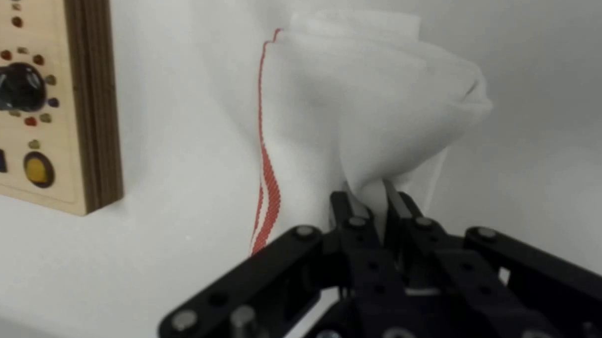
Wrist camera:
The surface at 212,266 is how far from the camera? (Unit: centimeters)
24.5 centimeters.
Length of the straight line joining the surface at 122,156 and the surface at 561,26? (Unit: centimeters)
I get 24.8 centimeters.
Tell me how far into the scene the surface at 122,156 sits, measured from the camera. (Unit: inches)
Close to 9.4 inches.
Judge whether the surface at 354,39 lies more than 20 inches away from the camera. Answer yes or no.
No.
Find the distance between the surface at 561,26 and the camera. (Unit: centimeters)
Roughly 15.3 centimeters.
